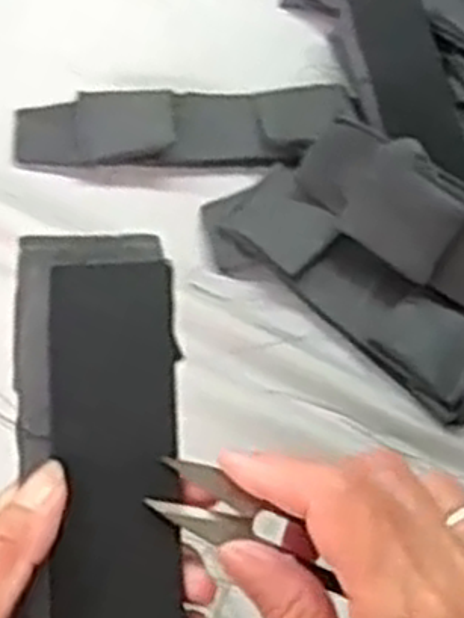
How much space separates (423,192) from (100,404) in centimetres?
24.6

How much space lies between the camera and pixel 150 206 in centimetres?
56.3

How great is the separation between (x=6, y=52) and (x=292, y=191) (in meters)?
0.207

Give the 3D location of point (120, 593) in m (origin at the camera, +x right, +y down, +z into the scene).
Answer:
(-0.032, 0.082, 0.312)

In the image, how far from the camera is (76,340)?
1.070ft

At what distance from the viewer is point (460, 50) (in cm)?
58.4

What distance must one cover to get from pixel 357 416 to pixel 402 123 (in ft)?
0.544

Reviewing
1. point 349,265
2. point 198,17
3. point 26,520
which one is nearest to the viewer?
point 26,520

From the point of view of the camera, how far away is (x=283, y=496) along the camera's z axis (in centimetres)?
30.1

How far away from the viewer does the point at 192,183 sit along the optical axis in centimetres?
56.9

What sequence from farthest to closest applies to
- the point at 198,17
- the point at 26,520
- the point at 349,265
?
the point at 198,17 → the point at 349,265 → the point at 26,520

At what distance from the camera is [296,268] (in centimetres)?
53.2

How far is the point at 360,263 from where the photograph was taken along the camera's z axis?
1.773 feet

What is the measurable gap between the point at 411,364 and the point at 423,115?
0.145 m

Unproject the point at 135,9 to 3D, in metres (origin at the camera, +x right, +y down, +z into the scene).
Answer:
(-0.058, -0.181, 0.645)

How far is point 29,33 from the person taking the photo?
636mm

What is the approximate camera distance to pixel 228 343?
0.523 meters

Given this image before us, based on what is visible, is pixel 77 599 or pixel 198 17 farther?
pixel 198 17

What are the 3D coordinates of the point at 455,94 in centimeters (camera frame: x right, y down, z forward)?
(11.9, -11.5, 57.8)

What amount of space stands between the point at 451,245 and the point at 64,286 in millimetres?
246

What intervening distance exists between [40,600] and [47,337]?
7.6 cm

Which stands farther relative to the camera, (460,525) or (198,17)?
(198,17)
